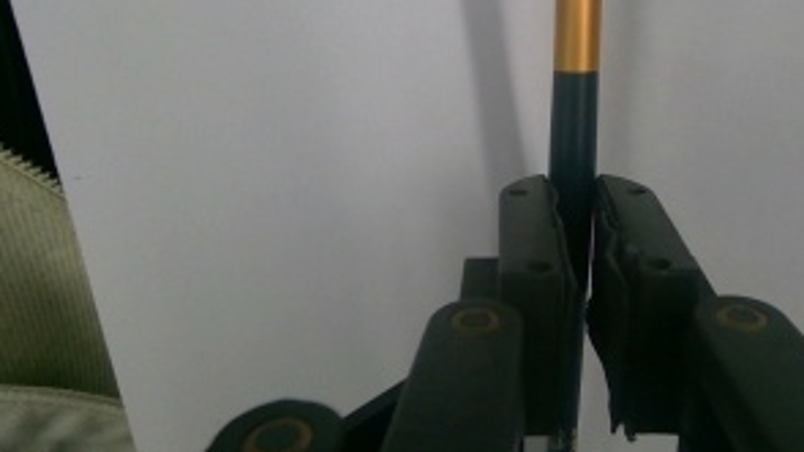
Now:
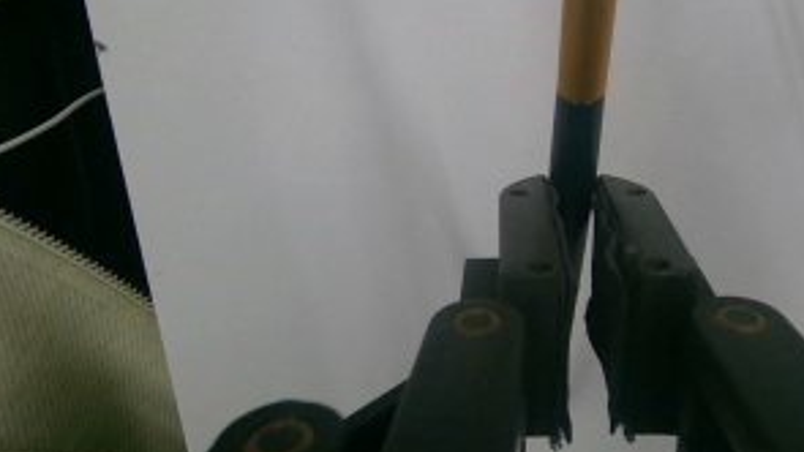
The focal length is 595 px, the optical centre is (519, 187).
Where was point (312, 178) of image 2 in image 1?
[280, 67]
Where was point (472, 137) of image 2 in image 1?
[498, 25]
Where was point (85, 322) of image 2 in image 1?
[15, 226]
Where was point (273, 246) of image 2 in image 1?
[229, 154]
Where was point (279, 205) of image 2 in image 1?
[236, 100]
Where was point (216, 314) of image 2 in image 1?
[157, 236]
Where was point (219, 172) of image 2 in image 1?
[157, 51]
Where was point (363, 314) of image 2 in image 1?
[344, 249]
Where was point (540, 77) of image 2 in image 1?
out of view
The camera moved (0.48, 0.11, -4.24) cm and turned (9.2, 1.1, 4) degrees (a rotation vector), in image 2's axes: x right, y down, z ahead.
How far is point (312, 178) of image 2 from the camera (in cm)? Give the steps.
Match in image 1: (280, 67)
Lens distortion: small
Corrected for the turn = (280, 67) rotated by (-9.2, -1.1, -4) degrees = (266, 181)
Disparity in x = 266 - 312 = -46 px
Pixels from centre = 266 - 519 = -253 px
Depth = (focal length × move right - pixels from centre × move ahead) / disparity = (595 × 0.48 - (-253) × (-4.24)) / (-46) = (285.6 - 1072.72) / (-46) = -787.12 / (-46) = 17.1 cm
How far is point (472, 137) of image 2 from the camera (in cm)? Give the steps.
Match in image 1: (498, 25)
Lens distortion: small
Corrected for the turn = (498, 25) rotated by (-9.2, -1.1, -4) degrees = (480, 126)
Disparity in y = 126 - 137 = -11 px
Pixels from centre = 126 - 187 = -61 px
Depth = (focal length × move down - pixels from centre × move ahead) / disparity = (595 × 0.11 - (-61) × (-4.24)) / (-11) = (65.45 - 258.64) / (-11) = -193.19 / (-11) = 17.6 cm
